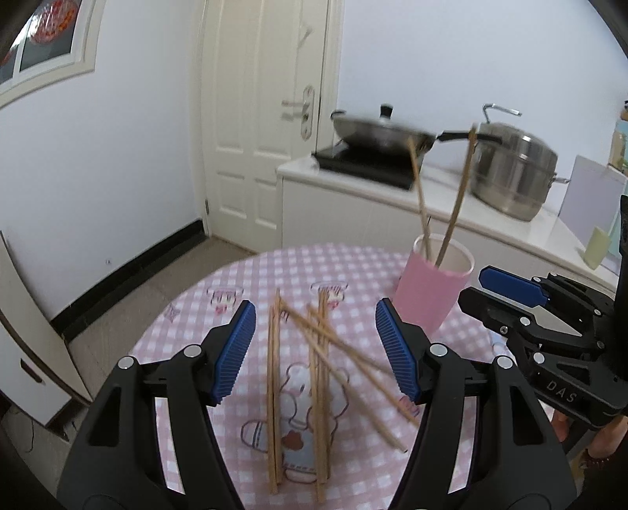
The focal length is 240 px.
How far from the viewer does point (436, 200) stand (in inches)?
20.42

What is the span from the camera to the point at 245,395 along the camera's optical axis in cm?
20.0

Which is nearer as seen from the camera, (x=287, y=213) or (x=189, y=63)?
(x=287, y=213)

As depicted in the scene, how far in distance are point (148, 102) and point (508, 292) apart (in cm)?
158.7

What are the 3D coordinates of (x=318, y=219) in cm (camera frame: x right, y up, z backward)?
(0.5, 5.7, -61.5)

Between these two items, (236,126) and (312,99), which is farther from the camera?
(236,126)

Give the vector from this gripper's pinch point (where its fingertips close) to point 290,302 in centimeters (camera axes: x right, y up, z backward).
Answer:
(-3.4, -4.7, -18.7)

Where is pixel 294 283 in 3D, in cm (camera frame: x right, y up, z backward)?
(-3.2, -6.0, -35.1)

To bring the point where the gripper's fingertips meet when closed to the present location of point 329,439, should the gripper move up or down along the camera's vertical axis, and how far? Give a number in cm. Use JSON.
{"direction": "down", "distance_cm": 14.7}

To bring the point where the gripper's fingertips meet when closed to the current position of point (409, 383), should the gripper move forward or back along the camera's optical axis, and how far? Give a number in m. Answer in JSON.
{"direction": "back", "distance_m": 0.064}

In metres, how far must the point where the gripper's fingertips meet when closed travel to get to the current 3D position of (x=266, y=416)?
0.150

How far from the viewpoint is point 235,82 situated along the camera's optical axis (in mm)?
1035

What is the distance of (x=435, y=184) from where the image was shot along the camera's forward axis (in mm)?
637

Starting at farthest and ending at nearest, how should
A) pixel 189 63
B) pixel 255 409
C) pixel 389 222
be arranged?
pixel 189 63
pixel 389 222
pixel 255 409

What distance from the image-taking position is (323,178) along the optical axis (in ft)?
1.845

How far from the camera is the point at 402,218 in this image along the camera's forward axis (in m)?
0.515

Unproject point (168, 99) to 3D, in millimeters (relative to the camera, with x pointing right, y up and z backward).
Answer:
(-879, 845, -1059)

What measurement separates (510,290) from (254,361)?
25.3 centimetres

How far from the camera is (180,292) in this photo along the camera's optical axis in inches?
46.81

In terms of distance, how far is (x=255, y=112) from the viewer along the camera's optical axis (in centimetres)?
107.7

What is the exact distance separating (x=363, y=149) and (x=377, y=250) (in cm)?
32.8

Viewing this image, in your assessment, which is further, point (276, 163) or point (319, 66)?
point (276, 163)

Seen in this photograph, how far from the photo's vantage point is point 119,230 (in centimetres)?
107.3

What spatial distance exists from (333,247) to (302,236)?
0.242 meters

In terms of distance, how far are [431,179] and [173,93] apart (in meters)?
1.455

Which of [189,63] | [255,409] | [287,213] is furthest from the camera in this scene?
[189,63]

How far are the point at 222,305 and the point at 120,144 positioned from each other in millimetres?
1269
